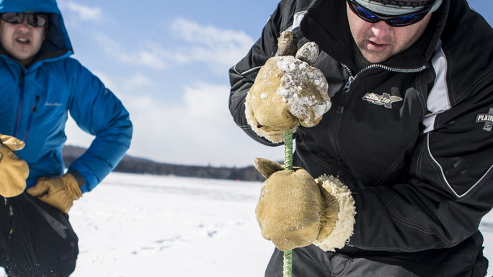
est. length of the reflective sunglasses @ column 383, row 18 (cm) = 15.0
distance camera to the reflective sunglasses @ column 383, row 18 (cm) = 106.8
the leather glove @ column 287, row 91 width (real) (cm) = 15.1
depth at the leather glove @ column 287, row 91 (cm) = 99.6
